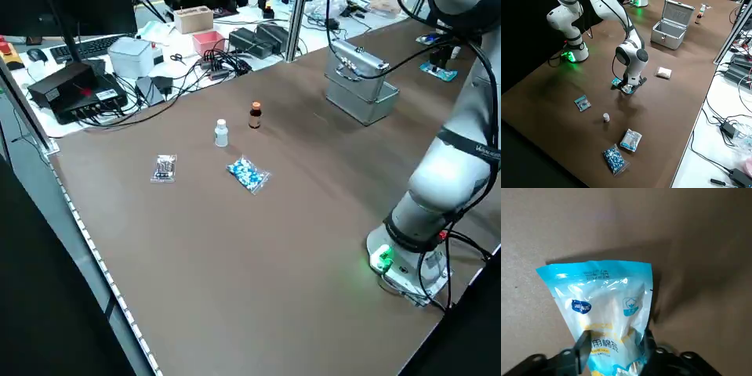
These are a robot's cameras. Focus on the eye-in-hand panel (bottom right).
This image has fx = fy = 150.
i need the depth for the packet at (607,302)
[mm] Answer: The camera sees the packet at (607,302) at a depth of 131 millimetres.
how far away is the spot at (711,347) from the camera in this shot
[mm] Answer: From where the picture was taken, the spot at (711,347) is about 194 millimetres away.
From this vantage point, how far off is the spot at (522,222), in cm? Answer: The distance between the lens and the spot at (522,222) is 11.3 centimetres.
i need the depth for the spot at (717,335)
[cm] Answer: From where the picture was taken, the spot at (717,335) is about 18.4 centimetres away.
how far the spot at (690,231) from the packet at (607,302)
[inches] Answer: Measured in 3D, the distance from the spot at (690,231) to the packet at (607,302) is 3.6 inches.
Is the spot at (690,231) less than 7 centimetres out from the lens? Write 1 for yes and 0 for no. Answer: 0
